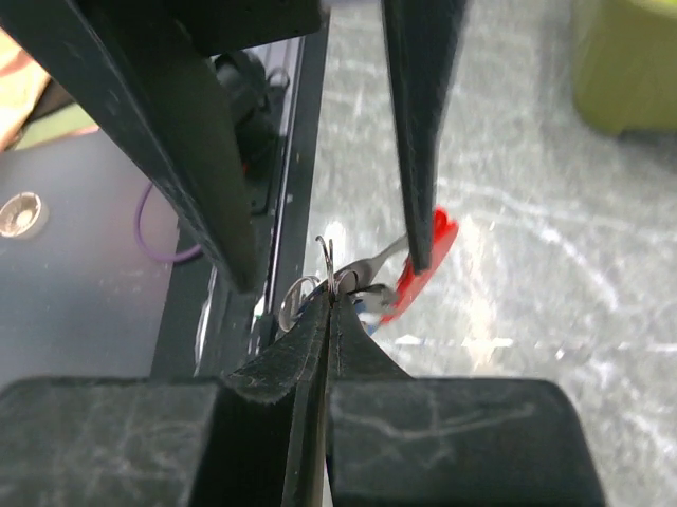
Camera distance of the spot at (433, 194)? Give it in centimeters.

10.3 cm.

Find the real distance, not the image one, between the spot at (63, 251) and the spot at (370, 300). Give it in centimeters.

51.3 cm.

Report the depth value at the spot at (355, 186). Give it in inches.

19.4 in.

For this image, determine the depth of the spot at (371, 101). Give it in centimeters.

54.0 cm.

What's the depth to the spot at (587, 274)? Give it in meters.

0.406 m.

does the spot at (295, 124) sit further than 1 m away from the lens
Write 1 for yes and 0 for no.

0

